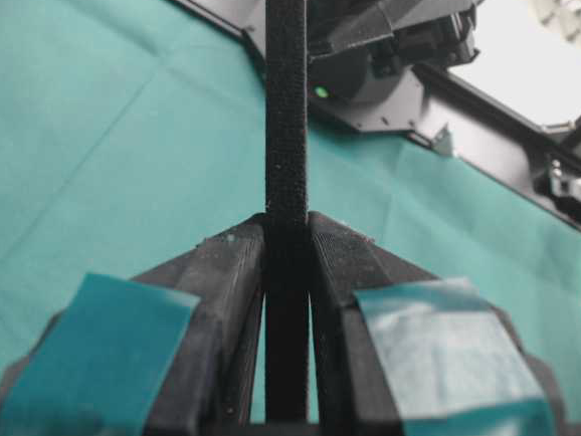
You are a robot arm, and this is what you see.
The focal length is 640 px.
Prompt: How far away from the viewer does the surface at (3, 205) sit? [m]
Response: 0.398 m.

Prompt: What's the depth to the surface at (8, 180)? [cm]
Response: 41.1 cm.

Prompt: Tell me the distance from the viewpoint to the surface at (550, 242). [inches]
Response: 26.3 in.

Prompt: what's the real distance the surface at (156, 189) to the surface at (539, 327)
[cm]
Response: 36.0 cm.

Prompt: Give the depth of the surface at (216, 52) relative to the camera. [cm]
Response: 60.9 cm.

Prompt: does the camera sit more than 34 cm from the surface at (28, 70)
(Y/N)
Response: Y.

